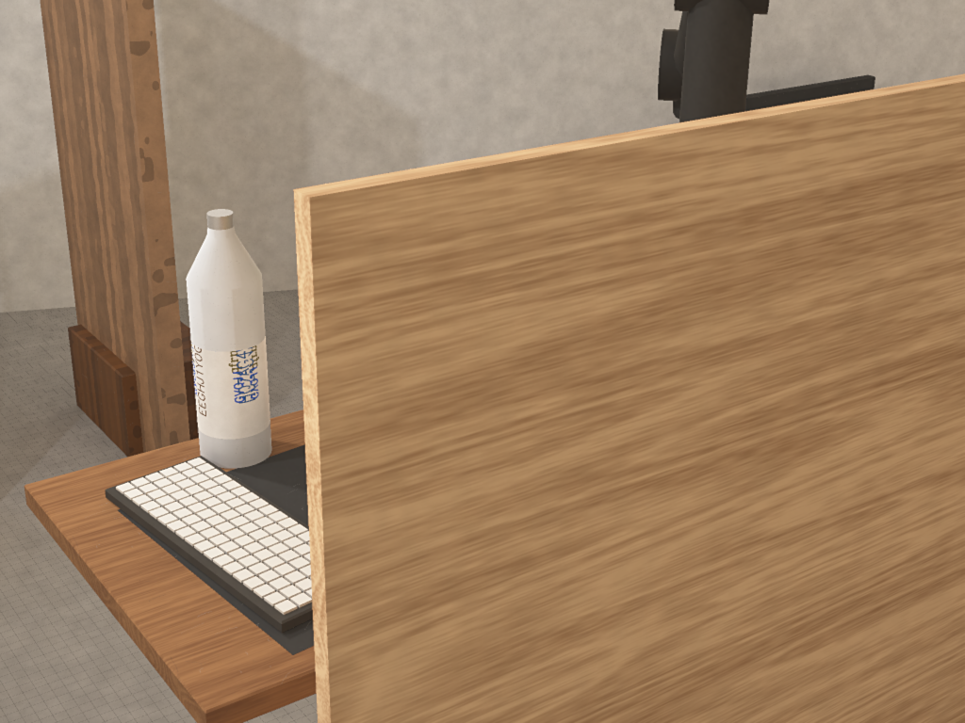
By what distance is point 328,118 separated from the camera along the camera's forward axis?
440.2 cm

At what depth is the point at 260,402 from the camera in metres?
1.632

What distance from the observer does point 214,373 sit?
1594 mm

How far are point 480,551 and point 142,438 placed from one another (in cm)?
261.0

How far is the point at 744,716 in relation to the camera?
1.261 metres

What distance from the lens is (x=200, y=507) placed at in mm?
1522

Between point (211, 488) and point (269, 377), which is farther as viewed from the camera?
point (269, 377)

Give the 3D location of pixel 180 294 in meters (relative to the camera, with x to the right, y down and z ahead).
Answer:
(-1.010, -0.225, 4.509)

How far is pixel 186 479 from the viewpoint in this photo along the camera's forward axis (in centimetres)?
158.2

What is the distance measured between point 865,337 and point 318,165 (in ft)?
11.342

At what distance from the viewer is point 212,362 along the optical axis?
158.9 centimetres

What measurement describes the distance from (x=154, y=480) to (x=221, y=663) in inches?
13.96

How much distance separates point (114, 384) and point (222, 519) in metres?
2.029

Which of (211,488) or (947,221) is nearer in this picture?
(947,221)

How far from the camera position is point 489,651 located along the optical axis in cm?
102.7

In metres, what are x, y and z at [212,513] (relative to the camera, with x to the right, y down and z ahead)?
(-0.302, 0.170, 1.511)

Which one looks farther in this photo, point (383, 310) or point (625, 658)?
point (625, 658)

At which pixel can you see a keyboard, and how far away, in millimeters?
(227, 536), 1468 millimeters
